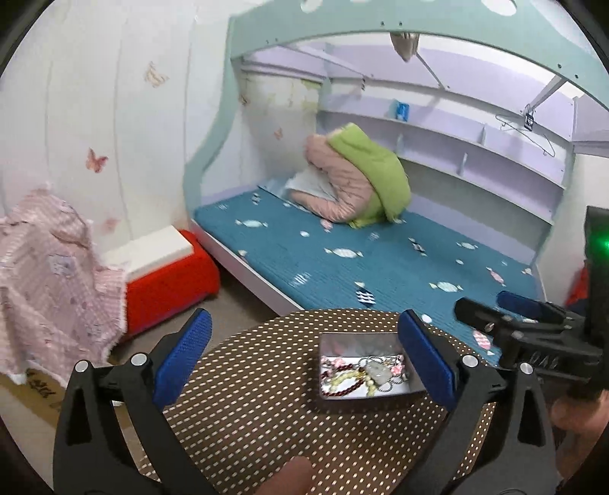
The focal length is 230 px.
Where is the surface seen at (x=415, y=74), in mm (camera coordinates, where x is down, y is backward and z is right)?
(-1156, -1130, 751)

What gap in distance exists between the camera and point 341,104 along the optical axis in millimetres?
1597

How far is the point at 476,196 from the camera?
1.194 metres

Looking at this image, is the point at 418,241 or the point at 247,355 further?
the point at 418,241

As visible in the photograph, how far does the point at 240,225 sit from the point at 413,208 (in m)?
1.190

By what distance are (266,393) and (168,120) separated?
1278 millimetres

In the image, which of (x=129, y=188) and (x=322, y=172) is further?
(x=322, y=172)

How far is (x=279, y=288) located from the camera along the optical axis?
877 mm

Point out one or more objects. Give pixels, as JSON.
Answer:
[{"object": "tin", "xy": [367, 396]}]

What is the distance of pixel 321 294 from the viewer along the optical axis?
0.834 meters

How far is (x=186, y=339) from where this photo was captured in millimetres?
86

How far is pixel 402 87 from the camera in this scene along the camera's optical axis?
49.51 inches

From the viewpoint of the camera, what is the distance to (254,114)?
4.349 feet

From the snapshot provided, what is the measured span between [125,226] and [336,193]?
3.945ft

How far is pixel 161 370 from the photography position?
2.51 inches

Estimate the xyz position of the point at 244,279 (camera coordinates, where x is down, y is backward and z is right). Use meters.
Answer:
(0.154, -1.031, -0.272)

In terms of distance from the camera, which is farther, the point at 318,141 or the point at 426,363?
the point at 318,141

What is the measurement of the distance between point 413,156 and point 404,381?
1480 millimetres
